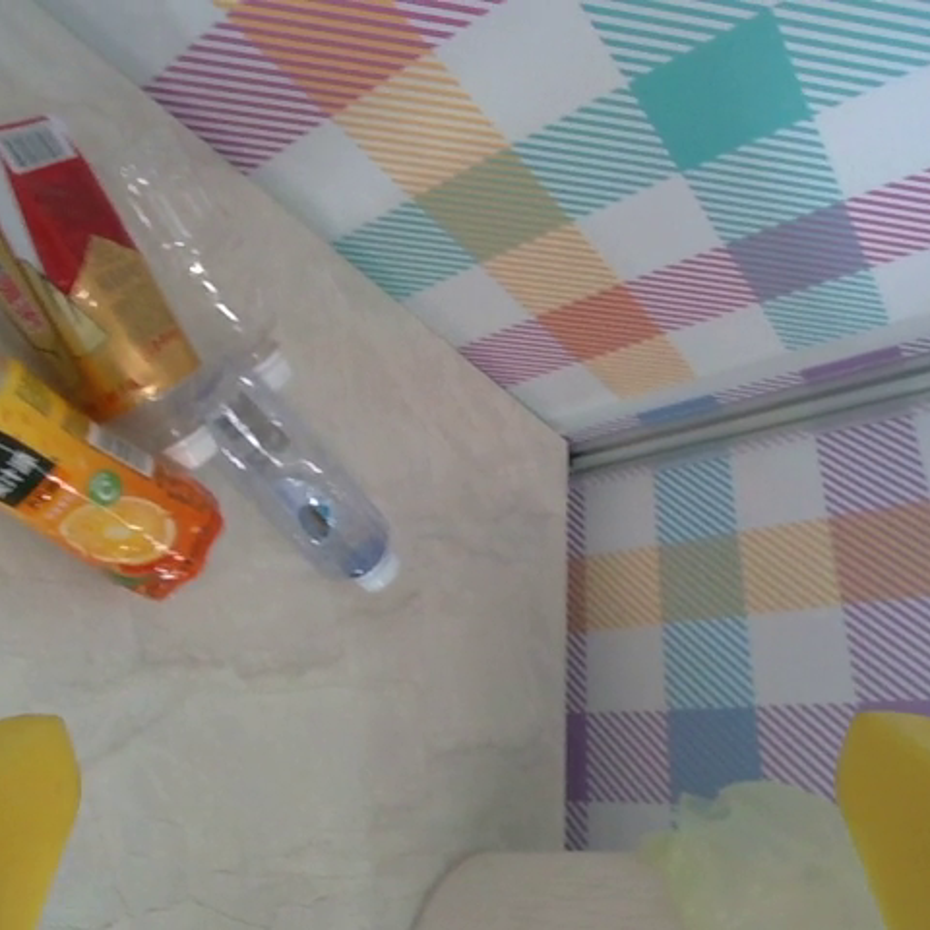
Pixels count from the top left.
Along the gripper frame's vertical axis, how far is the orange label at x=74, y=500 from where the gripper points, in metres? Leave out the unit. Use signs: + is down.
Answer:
0.088
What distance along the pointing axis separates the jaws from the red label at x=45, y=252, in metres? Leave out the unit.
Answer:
0.285
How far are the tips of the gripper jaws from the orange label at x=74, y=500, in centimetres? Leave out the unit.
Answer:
29.6
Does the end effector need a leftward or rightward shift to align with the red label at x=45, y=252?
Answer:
left
